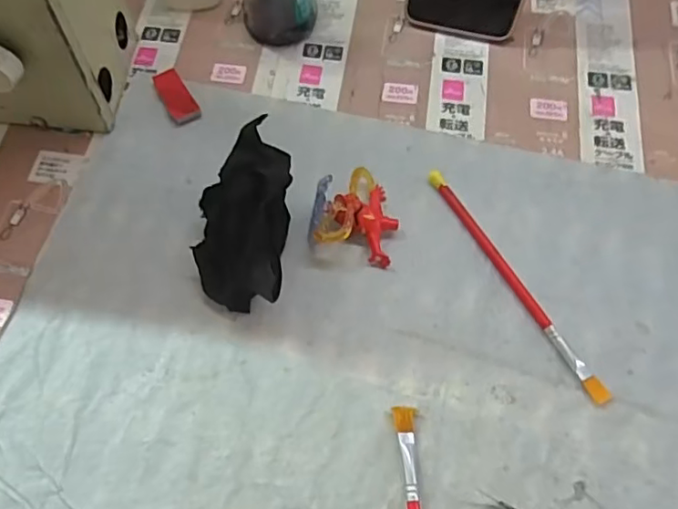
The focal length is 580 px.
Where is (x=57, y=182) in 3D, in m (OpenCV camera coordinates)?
(-0.177, -0.045, 0.353)

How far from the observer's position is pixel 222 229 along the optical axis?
0.991ft

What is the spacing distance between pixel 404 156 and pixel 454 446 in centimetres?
17.4

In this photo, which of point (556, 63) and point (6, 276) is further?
point (556, 63)

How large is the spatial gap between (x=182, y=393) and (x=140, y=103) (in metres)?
0.20

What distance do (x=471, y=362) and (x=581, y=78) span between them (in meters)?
0.21

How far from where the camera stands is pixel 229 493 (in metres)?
0.28

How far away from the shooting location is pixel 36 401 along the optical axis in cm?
29.1

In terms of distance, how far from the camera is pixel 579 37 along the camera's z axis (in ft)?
1.35

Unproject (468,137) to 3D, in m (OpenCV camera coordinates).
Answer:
(0.082, -0.074, 0.374)

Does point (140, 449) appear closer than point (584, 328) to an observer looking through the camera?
Yes

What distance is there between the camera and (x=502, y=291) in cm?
32.8

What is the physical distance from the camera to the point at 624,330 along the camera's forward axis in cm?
32.0

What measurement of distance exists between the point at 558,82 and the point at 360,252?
18.4cm

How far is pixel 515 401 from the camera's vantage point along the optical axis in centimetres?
30.2

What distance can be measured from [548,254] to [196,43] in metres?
0.27

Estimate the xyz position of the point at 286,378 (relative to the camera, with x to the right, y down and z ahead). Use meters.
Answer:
(-0.028, 0.065, 0.304)

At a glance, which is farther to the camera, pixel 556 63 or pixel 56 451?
pixel 556 63

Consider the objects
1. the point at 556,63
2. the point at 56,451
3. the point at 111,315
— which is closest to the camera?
the point at 56,451

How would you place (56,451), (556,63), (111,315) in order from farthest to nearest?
(556,63) → (111,315) → (56,451)

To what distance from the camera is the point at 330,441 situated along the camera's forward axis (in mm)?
290

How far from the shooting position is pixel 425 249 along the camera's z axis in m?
0.34

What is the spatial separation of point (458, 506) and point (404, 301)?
0.11 meters
